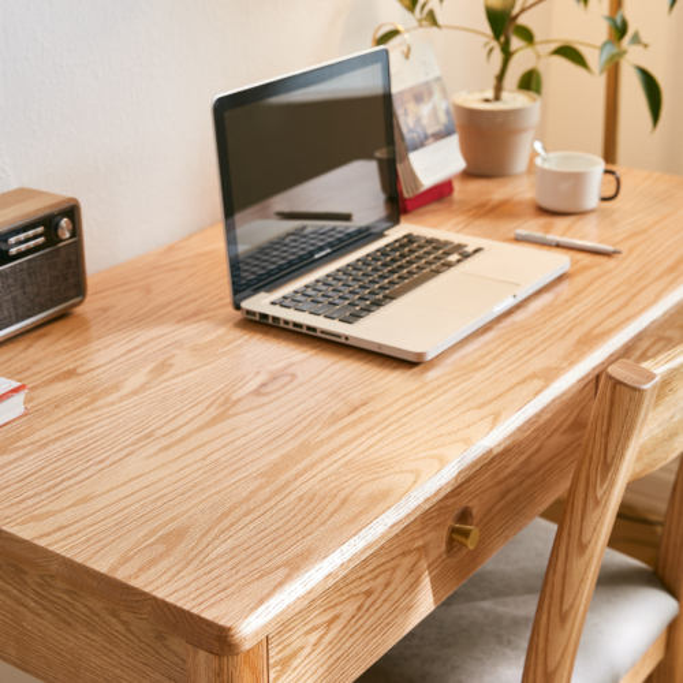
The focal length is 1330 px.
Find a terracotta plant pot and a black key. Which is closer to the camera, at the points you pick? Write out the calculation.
Terracotta plant pot: pixel (496, 130), depth ≈ 168.1 cm
Black key: pixel (410, 284), depth ≈ 134.0 cm
Compare the depths: 134.0 < 168.1
Closer to the camera: black key
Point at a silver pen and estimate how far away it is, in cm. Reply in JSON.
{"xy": [564, 242], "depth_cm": 146.1}
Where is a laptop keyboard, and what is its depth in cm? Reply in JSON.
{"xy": [377, 279], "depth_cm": 135.7}
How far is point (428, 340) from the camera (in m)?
1.231
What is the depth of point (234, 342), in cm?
127.6
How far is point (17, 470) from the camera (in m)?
1.088
